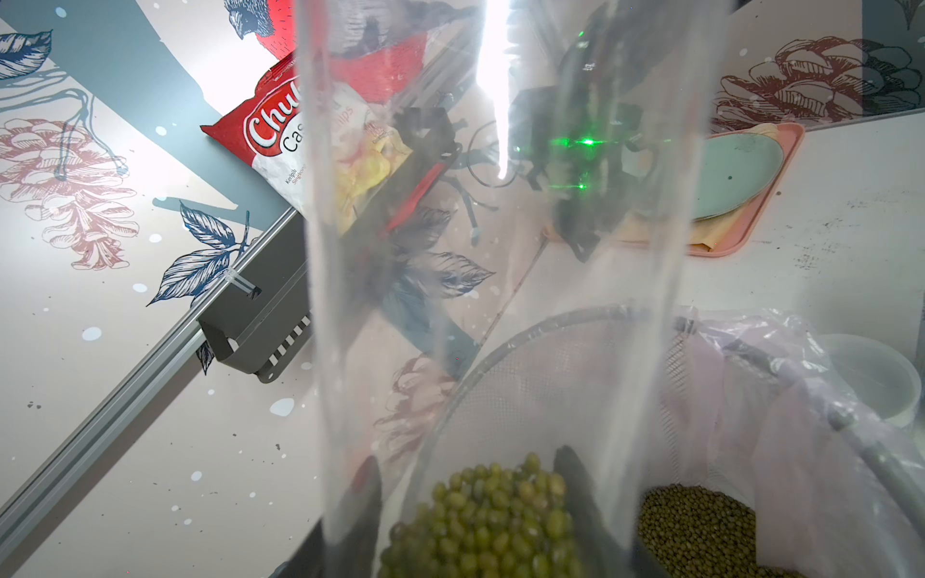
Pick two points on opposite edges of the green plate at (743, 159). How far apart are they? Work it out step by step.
Physical size ≈ 10.6 cm
Edge pixels: (701, 172), (770, 183)
Size in pixels = sqrt((770 - 701)^2 + (183 - 172)^2) = 70 px
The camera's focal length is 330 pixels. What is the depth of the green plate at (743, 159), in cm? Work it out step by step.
Depth = focal length * physical size / size in pixels = 330 * 10.6 / 70 = 50.0 cm
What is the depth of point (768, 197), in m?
0.473
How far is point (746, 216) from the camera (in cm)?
47.7
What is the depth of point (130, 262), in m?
0.418
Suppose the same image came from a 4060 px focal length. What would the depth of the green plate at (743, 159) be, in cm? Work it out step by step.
Depth = focal length * physical size / size in pixels = 4060 * 10.6 / 70 = 614.8 cm
